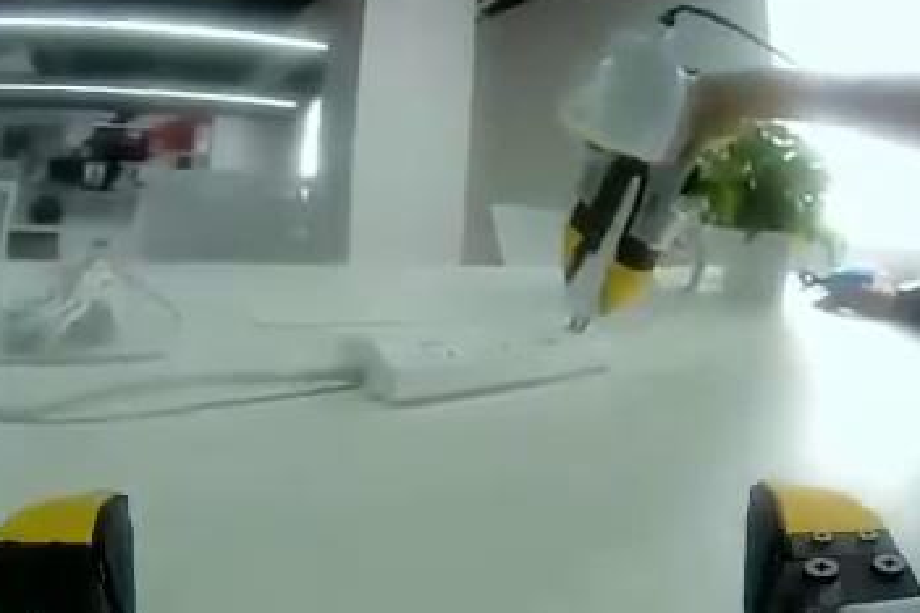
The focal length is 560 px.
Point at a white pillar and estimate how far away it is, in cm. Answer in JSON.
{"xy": [397, 3], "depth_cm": 304.7}
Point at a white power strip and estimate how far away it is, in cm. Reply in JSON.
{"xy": [410, 368], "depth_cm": 32.1}
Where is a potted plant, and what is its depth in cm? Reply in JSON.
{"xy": [758, 184], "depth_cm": 89.3}
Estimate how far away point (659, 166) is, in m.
0.37
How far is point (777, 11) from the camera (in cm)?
195.0
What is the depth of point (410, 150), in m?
3.15
